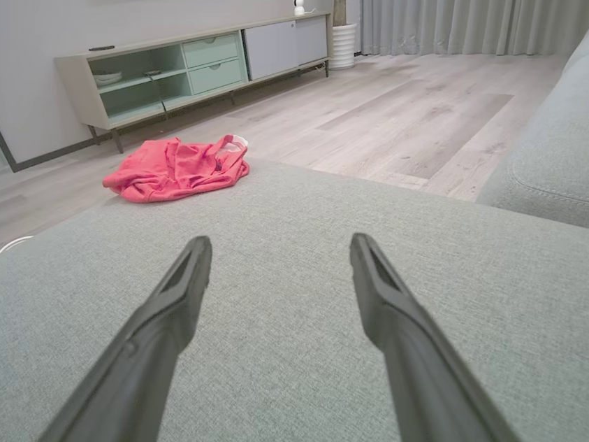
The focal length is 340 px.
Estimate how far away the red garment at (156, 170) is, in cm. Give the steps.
Real size ≈ 20.2 cm
Edges: (107, 175), (246, 162)
Apparent size = sqrt((246 - 107)^2 + (175 - 162)^2) = 140 px
Distance = focal length * real size / apparent size = 340 * 20.2 / 140 = 49.1 cm
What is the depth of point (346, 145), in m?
1.534
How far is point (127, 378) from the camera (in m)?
0.062
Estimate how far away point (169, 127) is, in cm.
217.2
